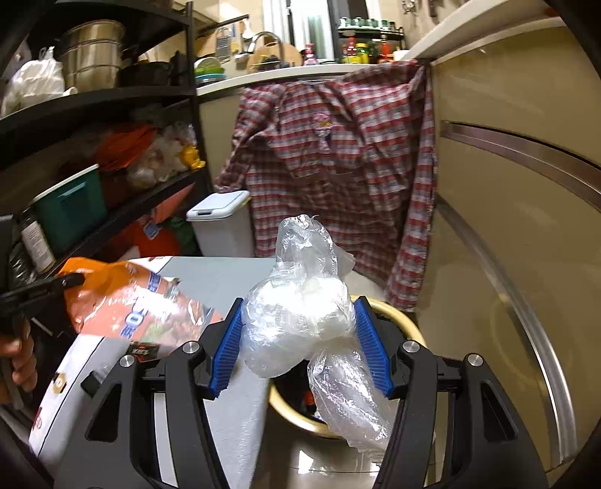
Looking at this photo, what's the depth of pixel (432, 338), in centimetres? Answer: Depth: 47cm.
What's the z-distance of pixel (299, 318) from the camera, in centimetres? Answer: Estimated at 12cm.
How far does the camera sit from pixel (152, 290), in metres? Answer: Looks like 0.26m.
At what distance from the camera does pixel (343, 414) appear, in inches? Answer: 4in, roughly.
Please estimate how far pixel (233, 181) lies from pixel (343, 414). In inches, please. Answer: My estimate is 38in.
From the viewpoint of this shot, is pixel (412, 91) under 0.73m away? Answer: yes
